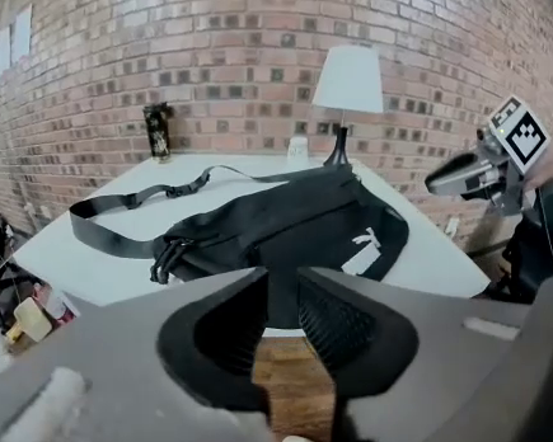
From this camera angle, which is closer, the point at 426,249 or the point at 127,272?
the point at 127,272

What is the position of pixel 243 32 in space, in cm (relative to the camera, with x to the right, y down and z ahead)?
(-11.0, -59.2, 41.9)

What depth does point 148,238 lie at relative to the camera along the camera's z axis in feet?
0.957

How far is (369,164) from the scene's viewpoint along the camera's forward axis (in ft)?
2.316

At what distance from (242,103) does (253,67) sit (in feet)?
0.421

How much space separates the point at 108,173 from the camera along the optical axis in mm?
712

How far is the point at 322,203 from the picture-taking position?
308mm

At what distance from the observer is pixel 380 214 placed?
0.311 meters

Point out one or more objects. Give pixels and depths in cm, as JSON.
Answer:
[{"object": "bag", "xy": [289, 224], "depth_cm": 26.2}]

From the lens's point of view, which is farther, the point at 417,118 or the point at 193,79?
the point at 417,118

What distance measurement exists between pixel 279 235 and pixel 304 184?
5.90 inches

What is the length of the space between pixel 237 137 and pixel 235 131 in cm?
2.4

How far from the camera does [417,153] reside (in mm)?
677

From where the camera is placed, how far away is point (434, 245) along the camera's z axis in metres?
0.290

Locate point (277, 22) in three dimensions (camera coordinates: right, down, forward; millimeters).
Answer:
(4, -620, 401)

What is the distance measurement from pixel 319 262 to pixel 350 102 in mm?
406

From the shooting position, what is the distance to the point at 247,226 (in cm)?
27.0

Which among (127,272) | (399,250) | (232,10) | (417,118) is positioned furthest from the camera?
(417,118)
